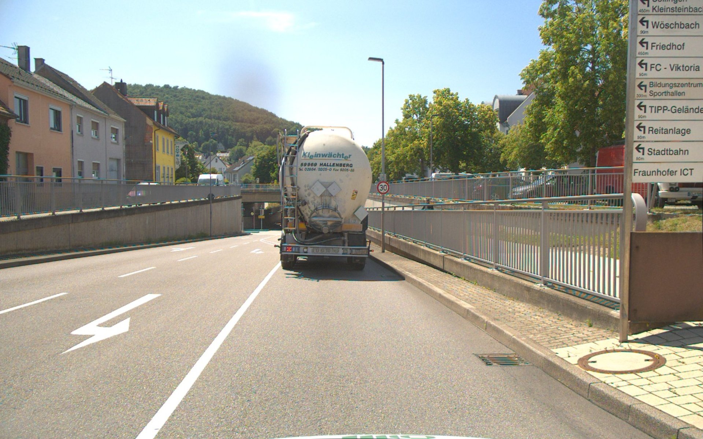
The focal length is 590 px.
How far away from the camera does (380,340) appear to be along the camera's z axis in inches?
287

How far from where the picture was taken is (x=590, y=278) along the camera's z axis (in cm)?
758

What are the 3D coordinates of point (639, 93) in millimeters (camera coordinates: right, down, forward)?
(2831, -1176, 5940)

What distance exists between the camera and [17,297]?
416 inches

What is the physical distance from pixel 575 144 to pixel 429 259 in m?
10.8

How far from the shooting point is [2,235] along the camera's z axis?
1726cm

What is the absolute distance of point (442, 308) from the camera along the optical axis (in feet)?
33.0

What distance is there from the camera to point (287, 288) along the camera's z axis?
12797 mm

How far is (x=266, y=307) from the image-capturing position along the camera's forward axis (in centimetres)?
992

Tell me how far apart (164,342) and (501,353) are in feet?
12.7

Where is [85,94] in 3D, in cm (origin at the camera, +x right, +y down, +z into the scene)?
(-2311, -987, 5020)

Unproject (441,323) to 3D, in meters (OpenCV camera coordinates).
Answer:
(1.23, 1.50, 8.62)

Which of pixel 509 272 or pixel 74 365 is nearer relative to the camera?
pixel 74 365

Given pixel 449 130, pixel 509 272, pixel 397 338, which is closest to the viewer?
pixel 397 338

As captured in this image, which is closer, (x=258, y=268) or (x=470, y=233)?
(x=470, y=233)

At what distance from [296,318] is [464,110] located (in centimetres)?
3281

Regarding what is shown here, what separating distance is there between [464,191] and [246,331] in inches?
871

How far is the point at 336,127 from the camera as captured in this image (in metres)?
16.0

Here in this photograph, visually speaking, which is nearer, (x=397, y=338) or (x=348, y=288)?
(x=397, y=338)

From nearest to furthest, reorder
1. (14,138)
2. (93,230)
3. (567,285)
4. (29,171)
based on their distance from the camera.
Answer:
1. (567,285)
2. (93,230)
3. (14,138)
4. (29,171)

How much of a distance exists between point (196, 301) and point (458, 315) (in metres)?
4.57

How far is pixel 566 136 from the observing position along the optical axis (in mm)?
24415

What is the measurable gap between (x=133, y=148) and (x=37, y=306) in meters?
57.3
